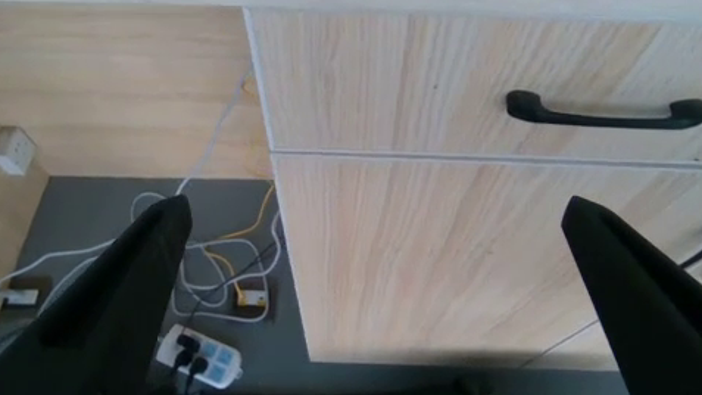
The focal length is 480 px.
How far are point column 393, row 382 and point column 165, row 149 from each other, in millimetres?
700 millimetres
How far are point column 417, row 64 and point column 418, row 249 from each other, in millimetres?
259 millimetres
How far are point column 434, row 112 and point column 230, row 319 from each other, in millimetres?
827 millimetres
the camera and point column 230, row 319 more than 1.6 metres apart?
No
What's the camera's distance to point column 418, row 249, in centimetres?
51.9 centimetres
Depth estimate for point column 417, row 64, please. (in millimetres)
300 millimetres
